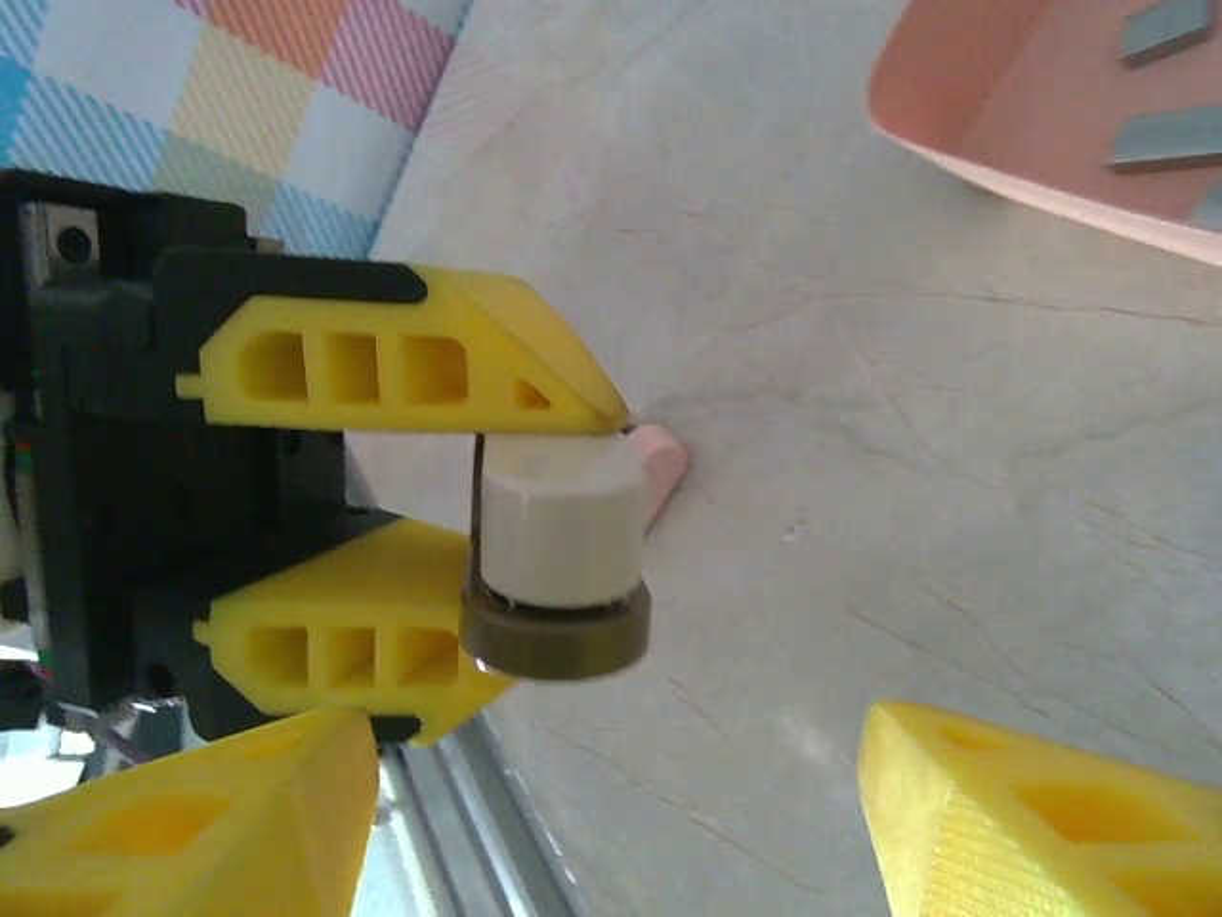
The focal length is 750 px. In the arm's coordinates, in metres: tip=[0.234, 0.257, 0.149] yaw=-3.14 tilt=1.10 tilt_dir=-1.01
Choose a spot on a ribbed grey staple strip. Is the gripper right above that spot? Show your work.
Ribbed grey staple strip: at (1159, 142)
Going straight down, the gripper lands at: (1031, 755)
Offset right in the picture ≈ 0.064 m
Offset up in the picture ≈ 0.138 m
Picture right, in the arm's axes = (cos(yaw), sin(yaw)) = (cos(-3.14), sin(-3.14)) = (-1.000, -0.002)
Picture up, in the arm's axes = (-sin(yaw), cos(yaw)) = (0.002, -1.000)
Move = offset right × picture right + offset up × picture up = 0.064 × (-1.000, -0.002) + 0.138 × (0.002, -1.000) = (-0.064, -0.138) m
Goal = tip + move = (0.234, 0.257) + (-0.064, -0.138) = (0.170, 0.119) m
Length of the move = √((-0.064)² + (-0.138)²) = 0.152 m
Lined up (within 0.02 m)? 0.152 ≥ 0.02, so no
